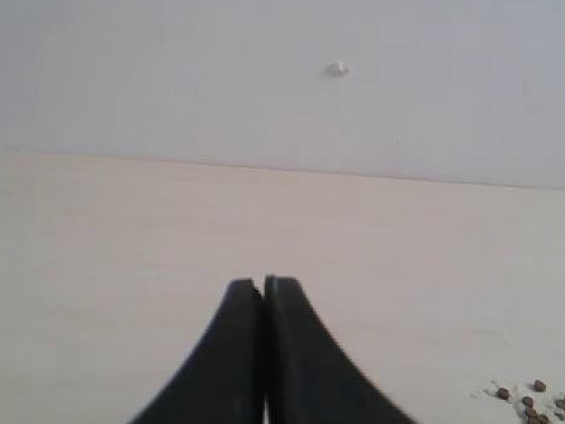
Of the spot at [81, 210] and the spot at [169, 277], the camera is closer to the spot at [169, 277].
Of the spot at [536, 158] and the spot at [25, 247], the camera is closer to the spot at [25, 247].
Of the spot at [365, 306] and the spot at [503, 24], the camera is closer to the spot at [365, 306].
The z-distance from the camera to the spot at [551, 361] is four hundred fifty-four millimetres.
